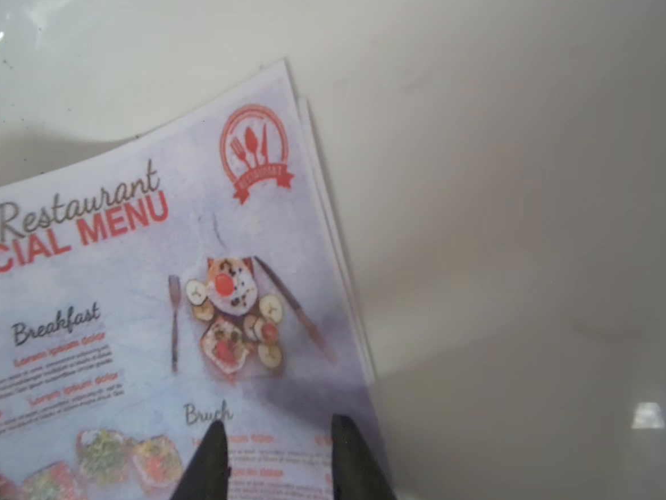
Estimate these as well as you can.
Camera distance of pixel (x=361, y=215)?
Roughly 9 centimetres.
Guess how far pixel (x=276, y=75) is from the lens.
It's 9 centimetres away.
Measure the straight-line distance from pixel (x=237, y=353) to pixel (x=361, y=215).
It comes to 5 centimetres.
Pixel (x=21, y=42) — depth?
Its depth is about 11 centimetres.
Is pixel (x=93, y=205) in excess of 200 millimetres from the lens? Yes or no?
No
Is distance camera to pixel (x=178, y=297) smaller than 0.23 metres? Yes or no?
Yes
